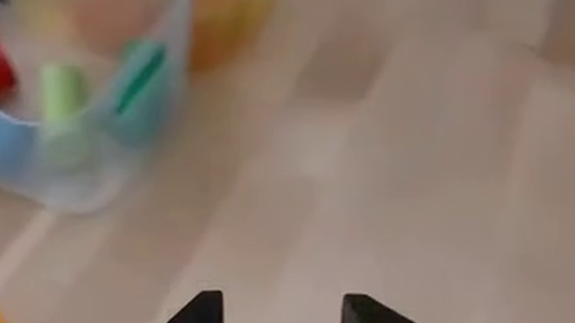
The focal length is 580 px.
The spot at column 432, row 305 — depth? Round it. Reply in plain English.
Measured from the camera, the spot at column 432, row 305 is 29 cm away.
The spot at column 22, row 210 — depth? Round it. Reply in plain English.
Measured from the camera, the spot at column 22, row 210 is 32 cm away.
The spot at column 410, row 38 — depth? Round it. Reply in plain English.
Measured from the camera, the spot at column 410, row 38 is 43 cm away.
The spot at column 457, row 189 — depth? Round it. Reply in plain English.
Measured from the camera, the spot at column 457, row 189 is 34 cm away.
